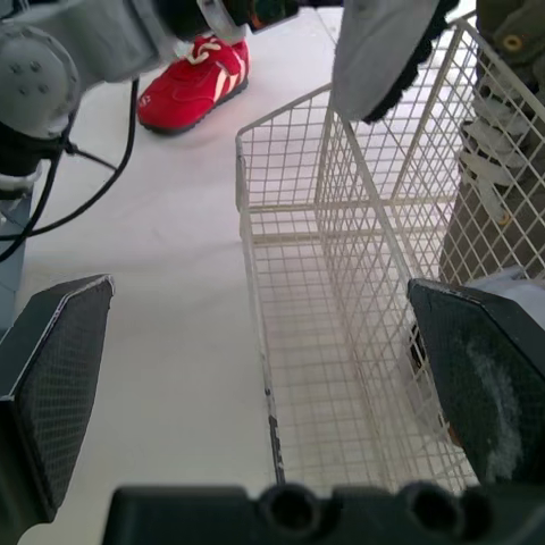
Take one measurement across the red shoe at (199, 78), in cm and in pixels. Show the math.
Real size ≈ 14.9 cm
Endpoints: (141, 122), (245, 45)
Size in the image = √((245 - 141)² + (122 - 45)²) = 129 px
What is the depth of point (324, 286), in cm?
36.4
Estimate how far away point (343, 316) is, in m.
0.347
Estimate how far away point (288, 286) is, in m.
0.364
